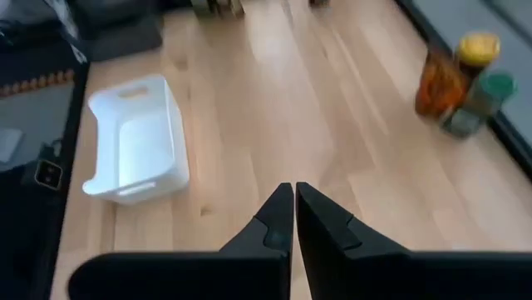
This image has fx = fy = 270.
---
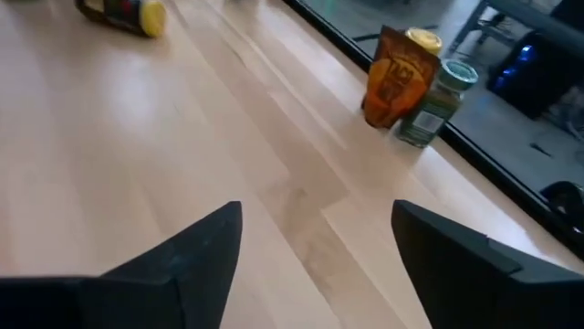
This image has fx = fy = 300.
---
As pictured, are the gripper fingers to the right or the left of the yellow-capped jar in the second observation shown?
right
